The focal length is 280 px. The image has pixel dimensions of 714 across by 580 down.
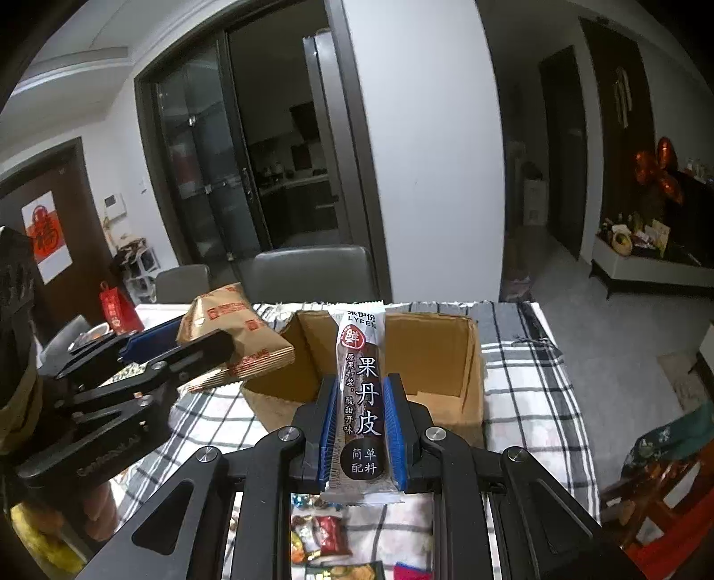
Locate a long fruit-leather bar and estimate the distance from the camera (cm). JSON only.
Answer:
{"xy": [362, 397], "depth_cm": 10.9}

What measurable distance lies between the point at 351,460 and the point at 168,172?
2178mm

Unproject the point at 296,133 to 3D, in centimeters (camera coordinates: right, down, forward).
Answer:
(-86.0, -232.1, 307.9)

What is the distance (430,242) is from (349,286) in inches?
30.19

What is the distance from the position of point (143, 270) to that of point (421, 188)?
80.88 inches

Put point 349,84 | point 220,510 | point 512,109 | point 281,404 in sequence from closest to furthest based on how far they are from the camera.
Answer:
point 220,510 < point 281,404 < point 349,84 < point 512,109

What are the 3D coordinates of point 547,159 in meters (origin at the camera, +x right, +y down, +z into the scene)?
(2.144, -1.696, 2.288)

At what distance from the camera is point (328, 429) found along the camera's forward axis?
82mm

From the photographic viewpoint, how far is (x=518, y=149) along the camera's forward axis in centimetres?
245.5

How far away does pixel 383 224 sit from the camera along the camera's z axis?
129.4cm

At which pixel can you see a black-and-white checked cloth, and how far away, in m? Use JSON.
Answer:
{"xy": [531, 402], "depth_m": 0.336}

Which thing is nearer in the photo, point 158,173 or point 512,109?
point 158,173

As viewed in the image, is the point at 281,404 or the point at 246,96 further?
the point at 246,96

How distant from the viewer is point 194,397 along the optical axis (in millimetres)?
450

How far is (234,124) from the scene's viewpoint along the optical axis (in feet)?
3.882

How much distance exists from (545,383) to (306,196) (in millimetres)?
3363

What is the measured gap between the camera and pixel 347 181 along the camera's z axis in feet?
4.526

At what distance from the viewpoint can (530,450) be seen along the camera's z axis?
27.4 cm

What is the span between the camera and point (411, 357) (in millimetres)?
349
